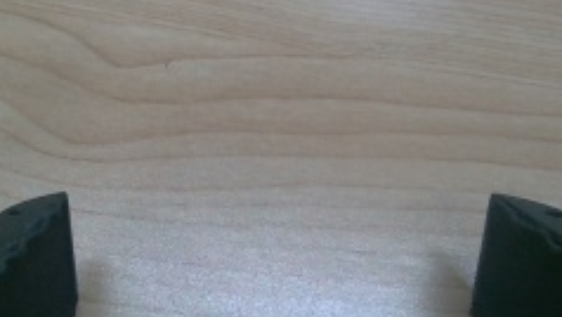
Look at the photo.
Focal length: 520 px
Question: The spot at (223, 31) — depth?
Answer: 14 centimeters.

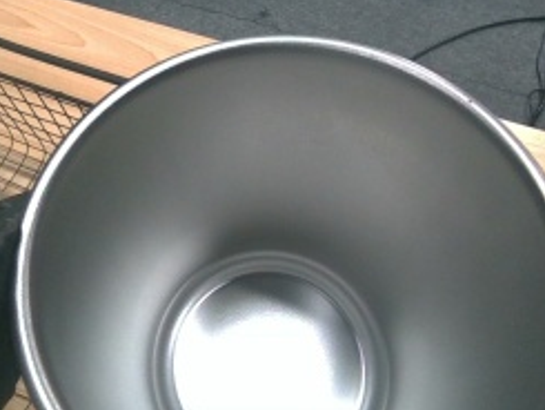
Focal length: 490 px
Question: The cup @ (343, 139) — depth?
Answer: 9 centimeters.

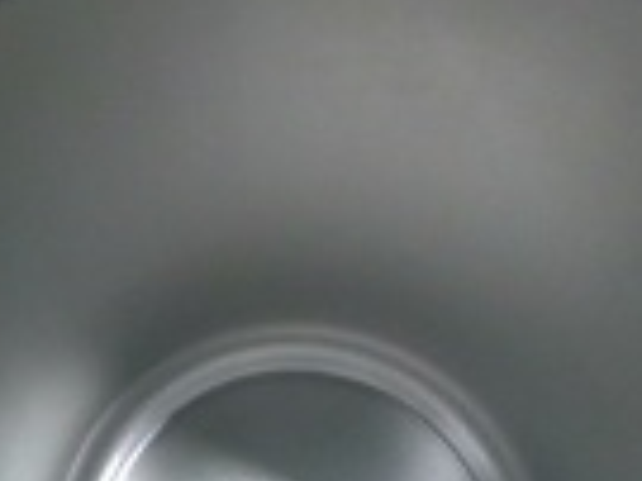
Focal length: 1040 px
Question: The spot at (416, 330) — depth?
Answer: 11 centimeters.

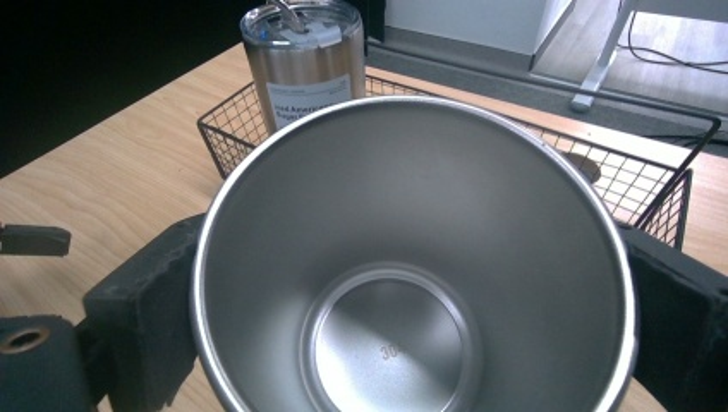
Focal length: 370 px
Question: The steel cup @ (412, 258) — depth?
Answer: 11 centimeters.

